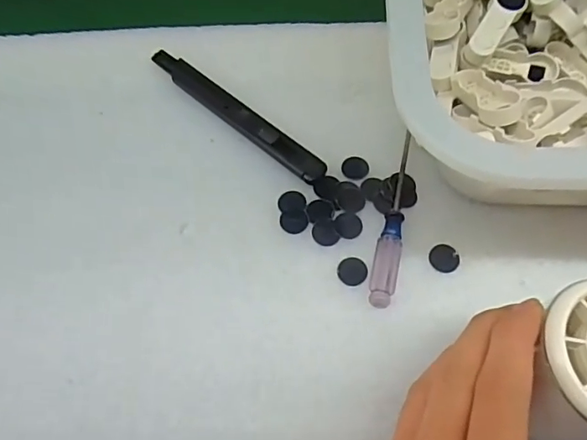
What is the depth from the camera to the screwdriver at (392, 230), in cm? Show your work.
Edge pixels: (409, 131), (377, 308)
True size across the line of sight: about 9.5 cm
Apparent size = sqrt((409 - 377)^2 + (308 - 131)^2) = 180 px
Focal length: about 510 px
Distance from the camera = focal length * true size / apparent size = 510 * 9.5 / 180 = 26.9 cm
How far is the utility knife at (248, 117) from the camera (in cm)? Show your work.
Edge pixels: (153, 54), (321, 176)
True size across the line of sight: about 12.3 cm
Apparent size = sqrt((321 - 153)^2 + (176 - 54)^2) = 208 px
Distance from the camera = focal length * true size / apparent size = 510 * 12.3 / 208 = 30.2 cm
